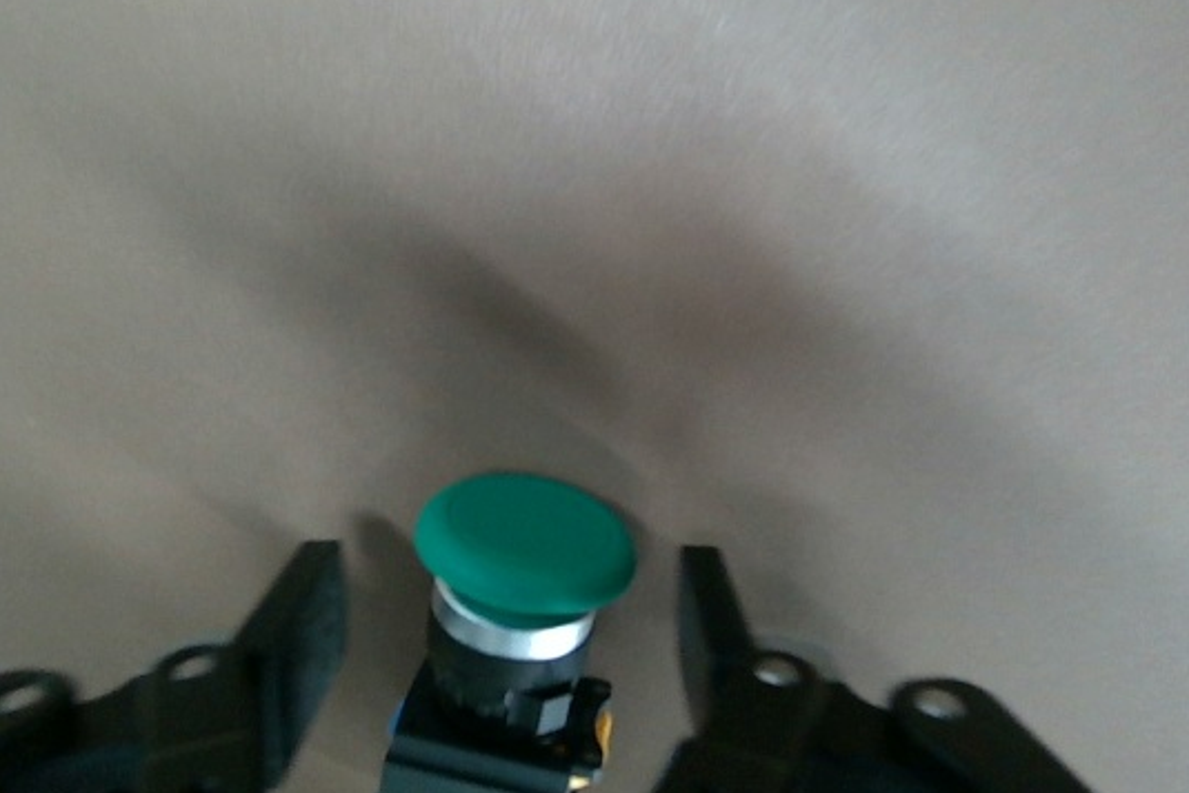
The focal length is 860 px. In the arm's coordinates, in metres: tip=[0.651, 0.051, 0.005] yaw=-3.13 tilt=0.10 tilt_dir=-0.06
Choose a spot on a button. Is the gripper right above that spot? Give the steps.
Button: pixel (523, 574)
Where the gripper would land: (515, 589)
Gap right in the image ≈ 0.004 m
Gap up in the image ≈ 0.013 m
Image right, in the arm's axes = (cos(yaw), sin(yaw)) = (cos(-3.13), sin(-3.13)) = (-1.000, -0.012)
Image up, in the arm's axes = (-sin(yaw), cos(yaw)) = (0.012, -1.000)
Move = gap right * image right + gap up * image up = 0.004 * (-1.000, -0.012) + 0.013 * (0.012, -1.000) = (-0.004, -0.013) m
New position = tip + move = (0.651, 0.051) + (-0.004, -0.013) = (0.647, 0.038) m
Length of the move = sqrt((-0.004)^2 + (-0.013)^2) = 0.014 m
Lined up (within 0.02 m)? 0.014 < 0.02, so yes
